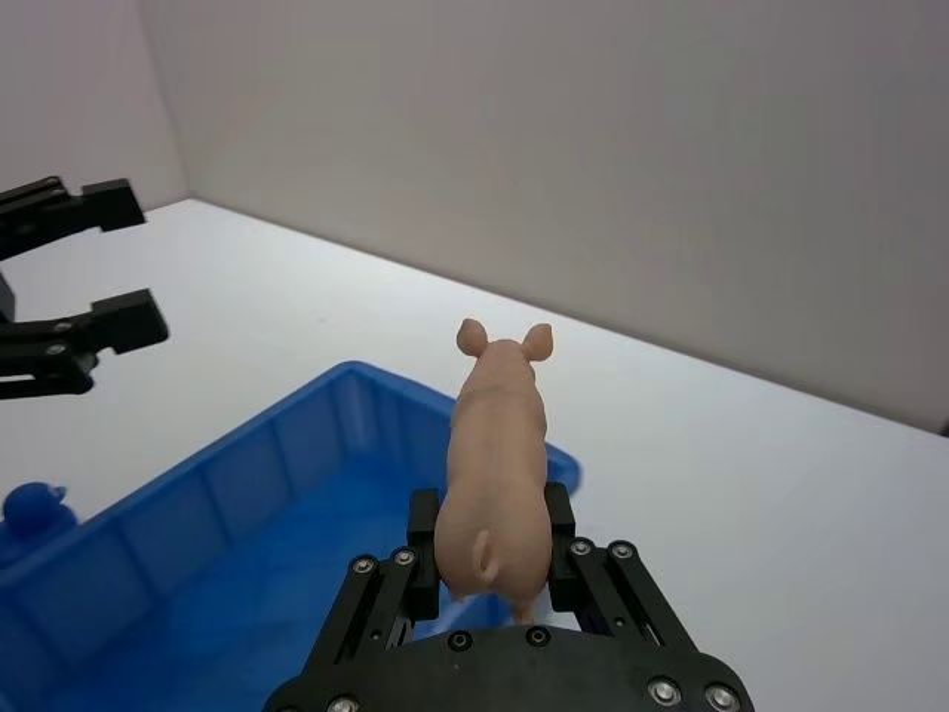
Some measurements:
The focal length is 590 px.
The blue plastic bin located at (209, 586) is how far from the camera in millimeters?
The camera is 323 mm from the blue plastic bin located at (209, 586).
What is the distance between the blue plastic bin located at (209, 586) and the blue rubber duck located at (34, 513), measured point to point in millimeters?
Best guess: 119 mm.
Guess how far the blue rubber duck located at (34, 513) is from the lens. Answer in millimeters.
Maybe 342 mm.
